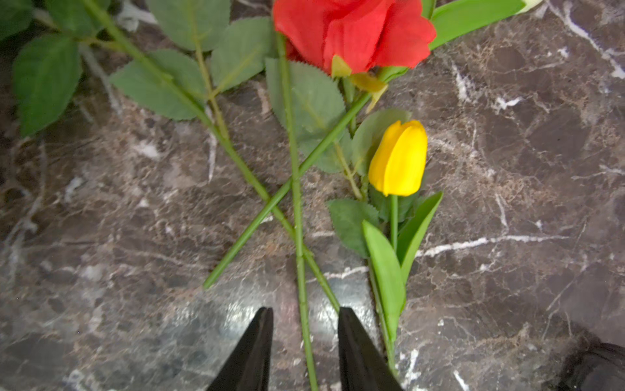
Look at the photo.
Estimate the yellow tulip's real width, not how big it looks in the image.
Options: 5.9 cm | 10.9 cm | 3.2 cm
3.2 cm
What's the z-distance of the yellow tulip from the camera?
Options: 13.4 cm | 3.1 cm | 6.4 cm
13.4 cm
